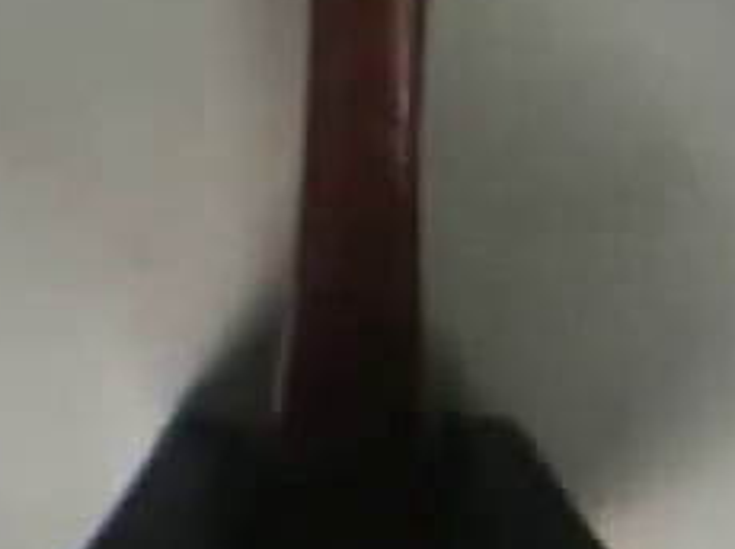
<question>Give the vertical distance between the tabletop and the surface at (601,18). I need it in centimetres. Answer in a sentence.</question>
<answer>The surface at (601,18) is 0.0cm above the tabletop.</answer>
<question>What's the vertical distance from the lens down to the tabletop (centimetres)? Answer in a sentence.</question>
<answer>The camera is 10.8cm above the tabletop.</answer>
